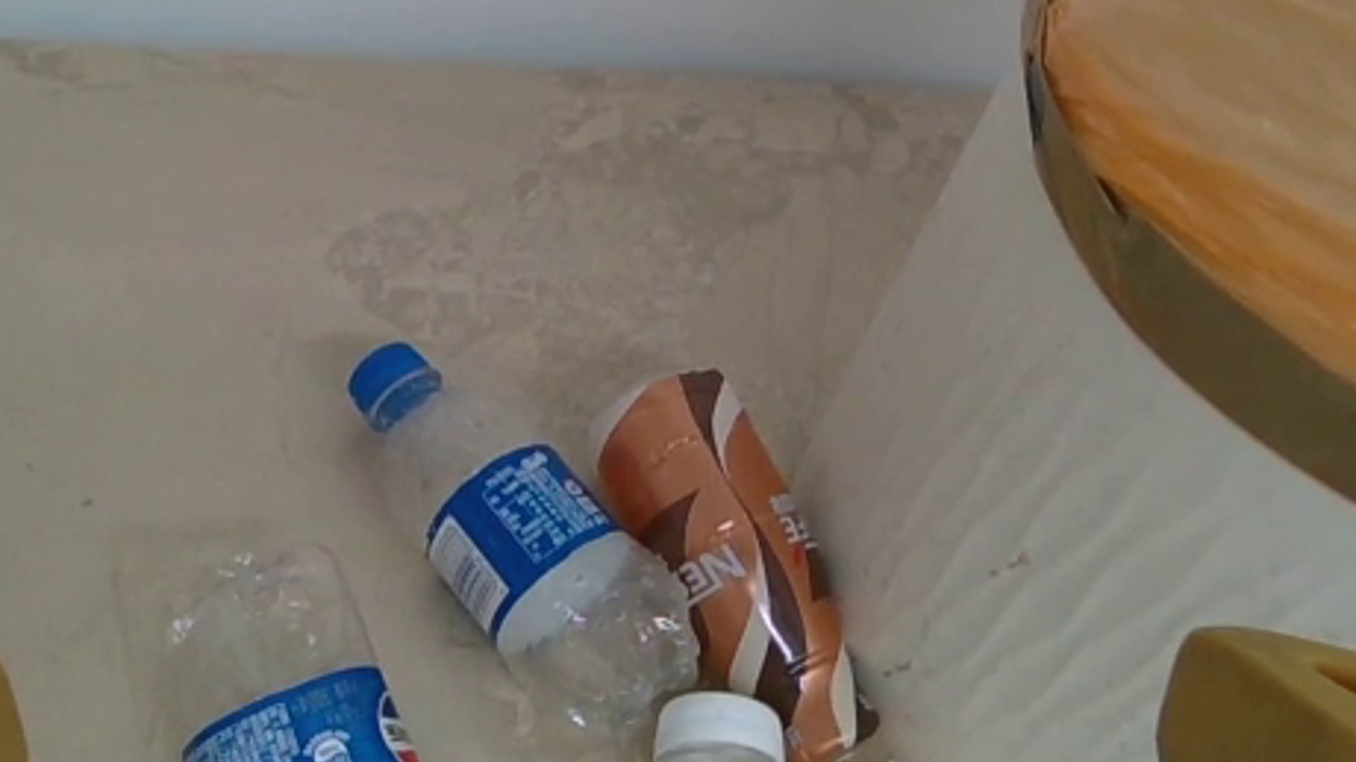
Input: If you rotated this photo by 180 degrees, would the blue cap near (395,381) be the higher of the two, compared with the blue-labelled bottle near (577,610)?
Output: no
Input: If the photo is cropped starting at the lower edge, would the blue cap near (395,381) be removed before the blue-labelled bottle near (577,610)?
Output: no
